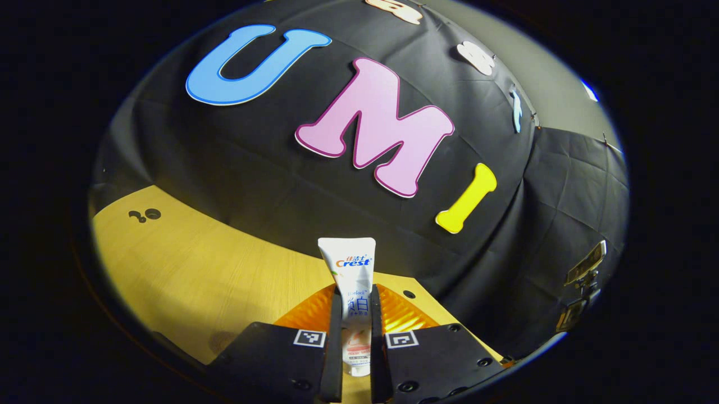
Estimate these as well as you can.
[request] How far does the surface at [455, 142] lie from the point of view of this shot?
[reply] Approximately 18.2 inches.
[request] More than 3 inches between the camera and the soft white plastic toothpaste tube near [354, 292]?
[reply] yep
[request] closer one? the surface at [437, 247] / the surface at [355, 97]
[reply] The surface at [355, 97] is closer to the camera.
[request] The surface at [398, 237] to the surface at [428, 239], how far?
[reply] It's about 5.2 inches.
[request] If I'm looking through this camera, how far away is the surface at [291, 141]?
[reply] It's about 13.8 inches away.
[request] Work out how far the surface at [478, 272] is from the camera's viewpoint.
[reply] Roughly 27.9 inches.
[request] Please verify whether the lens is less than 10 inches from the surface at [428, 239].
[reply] nope
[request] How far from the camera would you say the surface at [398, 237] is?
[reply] Around 22.2 inches.
